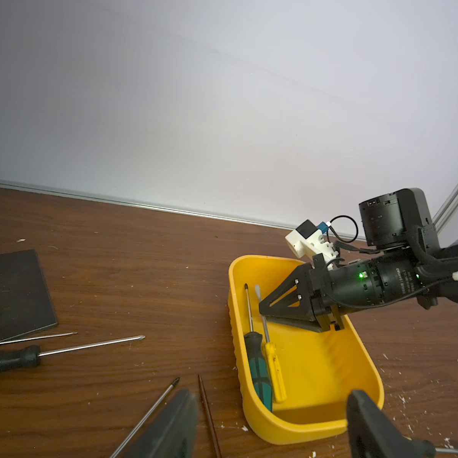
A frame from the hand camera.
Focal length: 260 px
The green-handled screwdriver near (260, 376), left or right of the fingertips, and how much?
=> left: 0.008m
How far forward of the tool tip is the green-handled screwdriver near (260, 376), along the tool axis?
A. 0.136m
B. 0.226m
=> A.
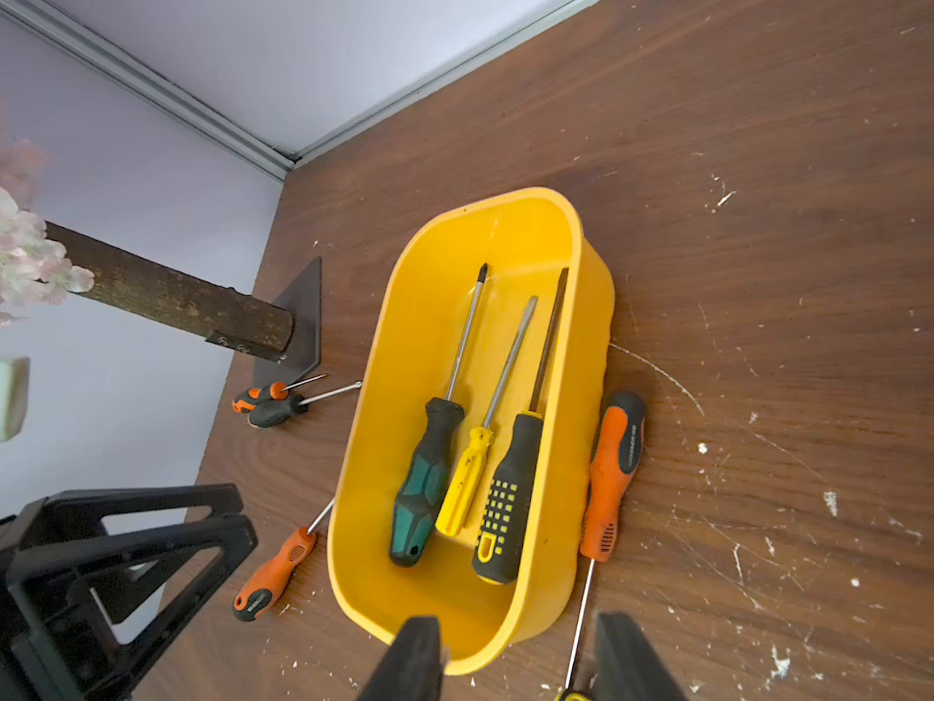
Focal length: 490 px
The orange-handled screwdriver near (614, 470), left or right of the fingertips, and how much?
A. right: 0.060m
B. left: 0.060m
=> A.
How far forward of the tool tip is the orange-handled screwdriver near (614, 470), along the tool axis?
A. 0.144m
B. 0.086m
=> A.
